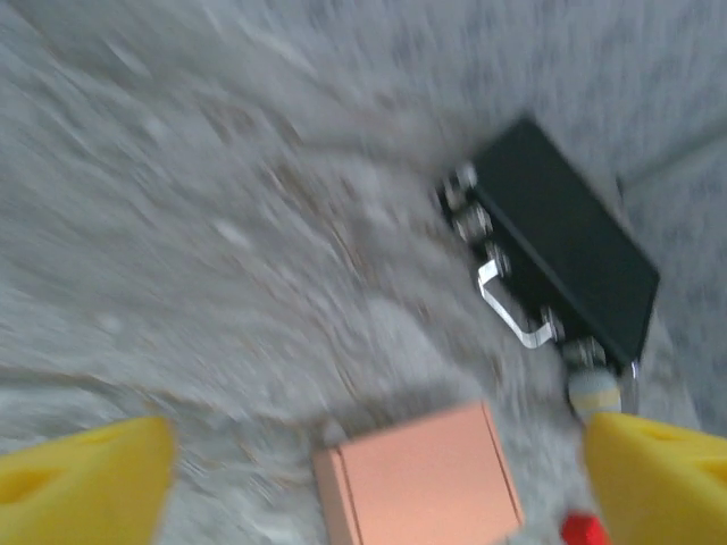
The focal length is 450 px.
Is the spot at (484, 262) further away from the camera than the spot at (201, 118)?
yes
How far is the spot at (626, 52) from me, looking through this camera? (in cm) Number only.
58.5
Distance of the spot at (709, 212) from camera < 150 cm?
yes
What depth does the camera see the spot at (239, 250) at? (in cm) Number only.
36.5
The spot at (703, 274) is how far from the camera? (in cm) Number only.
72.1
